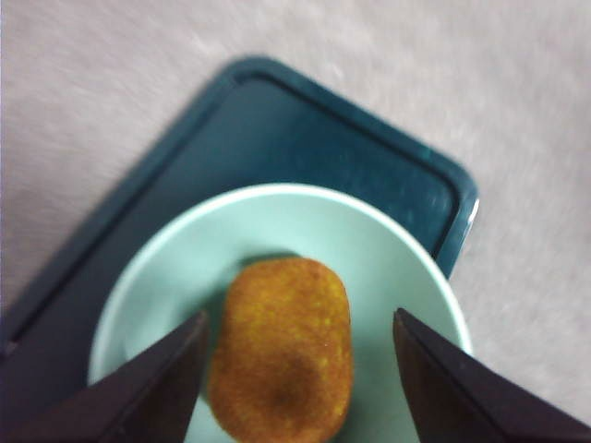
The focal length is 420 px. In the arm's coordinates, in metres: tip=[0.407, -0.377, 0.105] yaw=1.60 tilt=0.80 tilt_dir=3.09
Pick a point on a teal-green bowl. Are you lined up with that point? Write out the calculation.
Teal-green bowl: pixel (184, 269)
Where the gripper would land if lowered vertically: (299, 338)
Offset right in the image ≈ -0.045 m
Offset up in the image ≈ 0.029 m
Image right, in the arm's axes = (cos(yaw), sin(yaw)) = (cos(1.60), sin(1.60)) = (-0.029, 1.000)
Image up, in the arm's axes = (-sin(yaw), cos(yaw)) = (-1.000, -0.029)
Move = offset right × image right + offset up × image up = -0.045 × (-0.029, 1.000) + 0.029 × (-1.000, -0.029) = (-0.028, -0.046) m
New position = tip + move = (0.407, -0.377) + (-0.028, -0.046) = (0.379, -0.423) m
Distance to move = √((-0.028)² + (-0.046)²) = 0.054 m
Lined up (within 0.02 m)? 0.054 ≥ 0.02, so no
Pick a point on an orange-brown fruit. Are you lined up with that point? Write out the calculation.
Orange-brown fruit: pixel (283, 347)
Where the gripper would land if lowered vertically: (299, 338)
Offset right in the image ≈ -0.006 m
Offset up in the image ≈ -0.003 m
Image right, in the arm's axes = (cos(yaw), sin(yaw)) = (cos(1.60), sin(1.60)) = (-0.029, 1.000)
Image up, in the arm's axes = (-sin(yaw), cos(yaw)) = (-1.000, -0.029)
Move = offset right × image right + offset up × image up = -0.006 × (-0.029, 1.000) + (-0.003) × (-1.000, -0.029) = (0.003, -0.006) m
New position = tip + move = (0.407, -0.377) + (0.003, -0.006) = (0.410, -0.383) m
Distance to move = √(0.003² + (-0.006)²) = 0.007 m
Lined up (within 0.02 m)? 0.007 < 0.02, so yes
